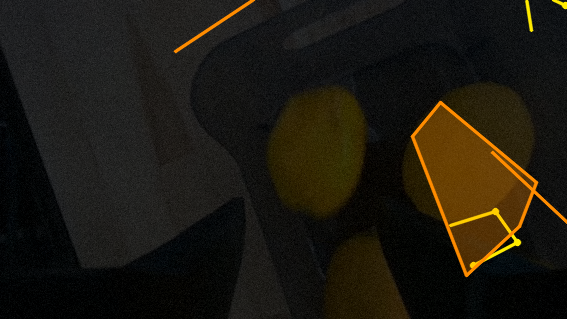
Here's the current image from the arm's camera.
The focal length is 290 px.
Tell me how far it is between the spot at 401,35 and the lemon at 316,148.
About 9.8 cm.

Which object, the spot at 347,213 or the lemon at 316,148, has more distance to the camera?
The spot at 347,213.

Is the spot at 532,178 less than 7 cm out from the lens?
No.

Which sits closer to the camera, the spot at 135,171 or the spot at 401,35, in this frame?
The spot at 401,35.

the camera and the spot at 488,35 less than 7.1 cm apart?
No.

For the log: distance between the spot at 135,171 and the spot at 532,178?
About 25.8 cm.

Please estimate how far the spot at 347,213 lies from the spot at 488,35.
About 13.0 cm.

